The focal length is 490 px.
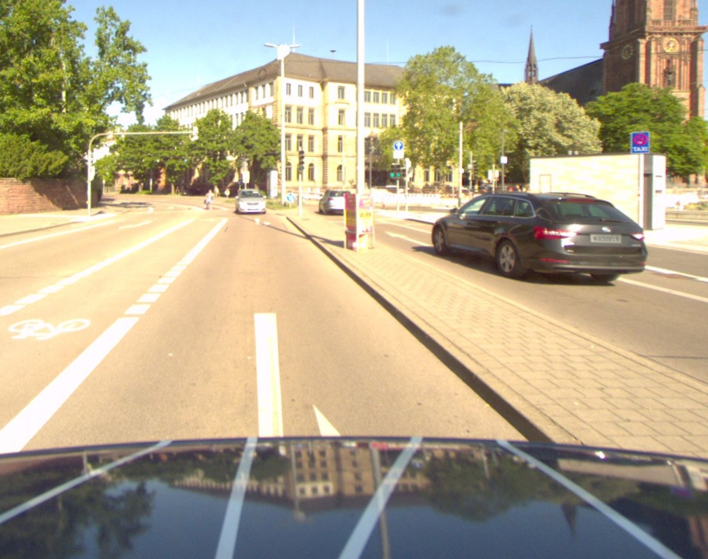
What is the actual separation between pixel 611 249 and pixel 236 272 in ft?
20.7

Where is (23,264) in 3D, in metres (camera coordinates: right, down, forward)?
(-7.83, -0.23, 10.34)

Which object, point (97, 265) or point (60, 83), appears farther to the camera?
point (60, 83)

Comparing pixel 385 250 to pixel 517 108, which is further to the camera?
pixel 517 108

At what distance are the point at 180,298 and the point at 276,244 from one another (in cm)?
716

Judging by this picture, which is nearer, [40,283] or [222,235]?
[40,283]

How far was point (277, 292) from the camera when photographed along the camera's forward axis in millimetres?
7930

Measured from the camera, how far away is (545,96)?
67.1 metres

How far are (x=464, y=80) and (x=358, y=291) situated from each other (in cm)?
6234

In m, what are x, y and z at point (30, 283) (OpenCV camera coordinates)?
(-6.10, 0.16, 8.30)

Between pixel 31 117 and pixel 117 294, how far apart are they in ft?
83.0

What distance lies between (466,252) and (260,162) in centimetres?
5993

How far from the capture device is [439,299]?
278 inches

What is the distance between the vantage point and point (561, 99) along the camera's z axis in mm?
67804

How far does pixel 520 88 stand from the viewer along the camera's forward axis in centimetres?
6925

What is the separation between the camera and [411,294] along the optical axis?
739 cm

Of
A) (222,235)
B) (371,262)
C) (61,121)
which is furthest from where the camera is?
(61,121)

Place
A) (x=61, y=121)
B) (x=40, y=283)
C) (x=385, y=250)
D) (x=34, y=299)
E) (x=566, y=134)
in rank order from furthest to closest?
(x=566, y=134) → (x=61, y=121) → (x=385, y=250) → (x=40, y=283) → (x=34, y=299)

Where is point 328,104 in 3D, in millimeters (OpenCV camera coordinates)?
(-4276, -28372, 76905)

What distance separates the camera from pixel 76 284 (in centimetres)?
828

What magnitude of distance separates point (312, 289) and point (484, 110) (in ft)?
207

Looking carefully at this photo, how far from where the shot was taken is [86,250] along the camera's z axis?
1304 centimetres

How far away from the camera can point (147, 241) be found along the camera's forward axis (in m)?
15.1
